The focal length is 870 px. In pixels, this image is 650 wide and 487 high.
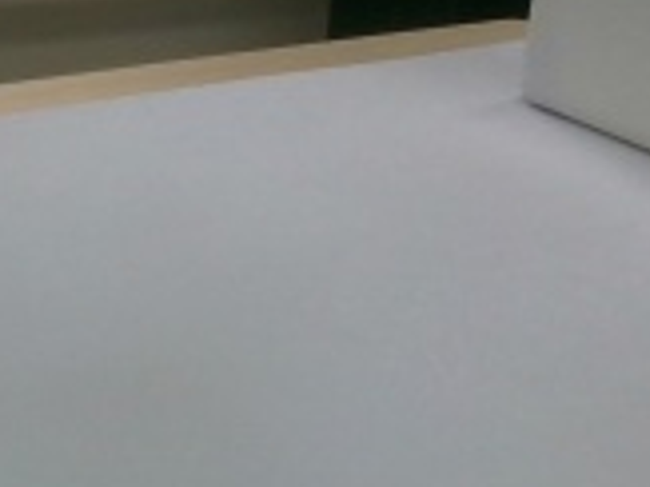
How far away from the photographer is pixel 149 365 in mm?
267

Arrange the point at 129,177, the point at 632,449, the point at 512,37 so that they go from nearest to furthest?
the point at 632,449 < the point at 129,177 < the point at 512,37

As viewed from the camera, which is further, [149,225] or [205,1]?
[205,1]

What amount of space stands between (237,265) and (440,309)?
7.6 centimetres

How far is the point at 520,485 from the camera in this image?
0.244 m

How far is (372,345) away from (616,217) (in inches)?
6.35

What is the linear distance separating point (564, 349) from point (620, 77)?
21.1 cm

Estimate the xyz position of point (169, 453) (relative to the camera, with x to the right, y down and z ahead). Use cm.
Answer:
(-4.3, 5.8, 23.6)

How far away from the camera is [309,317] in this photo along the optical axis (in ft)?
0.986

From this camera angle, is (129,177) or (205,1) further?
(205,1)

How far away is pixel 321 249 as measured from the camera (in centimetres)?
34.4

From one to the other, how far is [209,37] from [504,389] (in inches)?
64.14

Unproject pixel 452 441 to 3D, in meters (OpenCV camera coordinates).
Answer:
(0.035, 0.057, 0.257)

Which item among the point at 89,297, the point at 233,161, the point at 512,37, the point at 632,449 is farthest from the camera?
the point at 512,37

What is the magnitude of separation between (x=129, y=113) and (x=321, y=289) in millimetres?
168

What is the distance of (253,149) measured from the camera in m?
0.414

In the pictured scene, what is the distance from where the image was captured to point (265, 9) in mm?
1865

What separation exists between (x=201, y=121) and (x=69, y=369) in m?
0.203

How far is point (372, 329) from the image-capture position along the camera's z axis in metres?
0.299

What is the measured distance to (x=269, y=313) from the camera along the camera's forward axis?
30.1 centimetres

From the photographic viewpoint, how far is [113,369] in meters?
0.262

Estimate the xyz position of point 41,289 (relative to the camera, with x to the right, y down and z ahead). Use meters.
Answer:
(-0.099, 0.016, 0.294)

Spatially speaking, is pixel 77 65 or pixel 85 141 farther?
pixel 77 65
